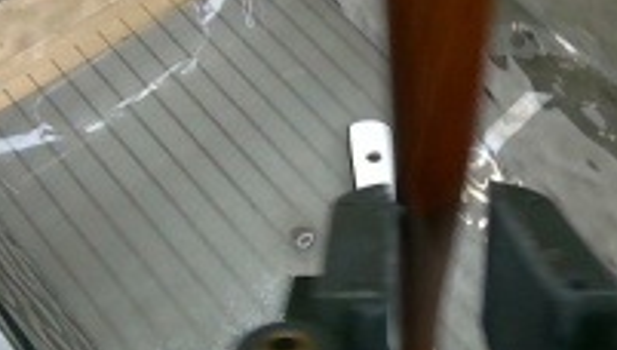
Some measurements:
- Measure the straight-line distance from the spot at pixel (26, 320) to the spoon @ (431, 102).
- ~0.168 m
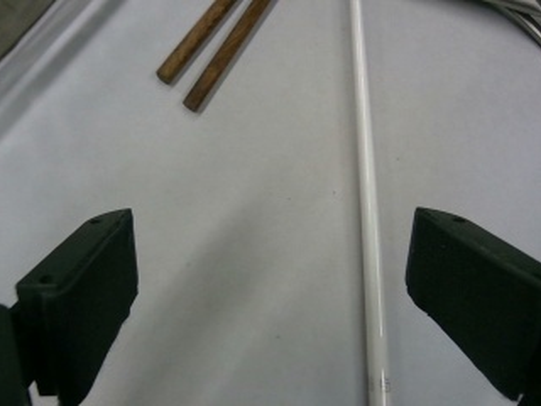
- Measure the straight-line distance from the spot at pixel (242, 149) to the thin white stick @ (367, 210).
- ~0.061 m
